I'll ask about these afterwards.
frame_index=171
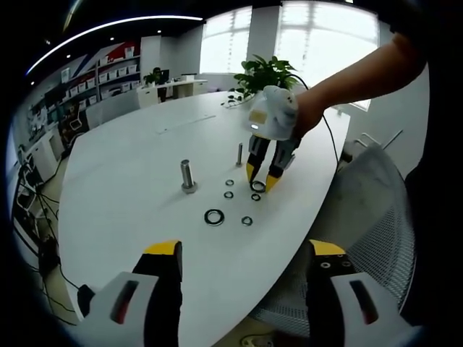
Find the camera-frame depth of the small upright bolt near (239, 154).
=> ~360 mm.
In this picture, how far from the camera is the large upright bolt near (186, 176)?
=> ~273 mm.
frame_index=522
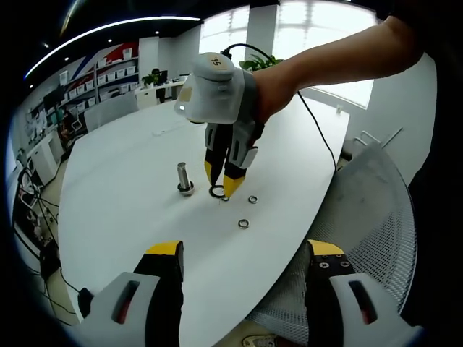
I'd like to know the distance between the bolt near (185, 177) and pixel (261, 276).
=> ~210 mm.
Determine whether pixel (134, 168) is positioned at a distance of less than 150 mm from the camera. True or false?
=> False.
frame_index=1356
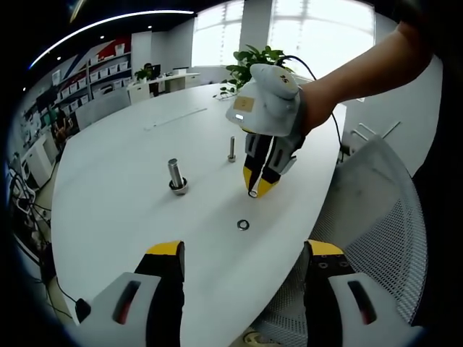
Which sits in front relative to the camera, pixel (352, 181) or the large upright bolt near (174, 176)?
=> The large upright bolt near (174, 176).
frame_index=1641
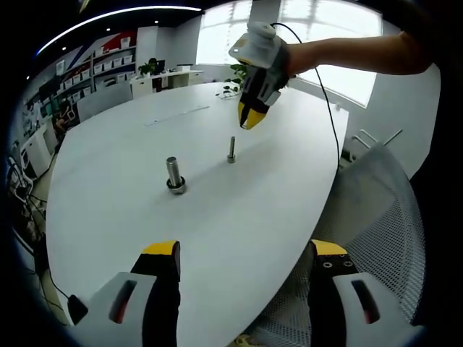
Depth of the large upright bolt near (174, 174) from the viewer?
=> ~231 mm.
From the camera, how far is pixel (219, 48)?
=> ~2704 mm.
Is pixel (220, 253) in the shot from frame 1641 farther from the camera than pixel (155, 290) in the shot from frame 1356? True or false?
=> True.
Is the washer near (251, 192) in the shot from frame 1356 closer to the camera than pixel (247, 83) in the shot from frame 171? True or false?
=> True.
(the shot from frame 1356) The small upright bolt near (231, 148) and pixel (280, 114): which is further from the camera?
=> The small upright bolt near (231, 148).
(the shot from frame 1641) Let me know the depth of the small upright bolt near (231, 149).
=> ~327 mm.
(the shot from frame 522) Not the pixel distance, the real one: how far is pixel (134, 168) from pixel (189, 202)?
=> ~213 mm.
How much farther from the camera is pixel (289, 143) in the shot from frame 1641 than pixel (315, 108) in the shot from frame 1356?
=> 287 mm.
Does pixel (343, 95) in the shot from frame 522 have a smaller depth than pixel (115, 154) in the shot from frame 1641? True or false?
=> False.
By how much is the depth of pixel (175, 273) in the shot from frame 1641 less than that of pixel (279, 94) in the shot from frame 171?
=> 80 mm.
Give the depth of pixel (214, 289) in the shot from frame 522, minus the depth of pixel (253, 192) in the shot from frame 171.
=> -150 mm.
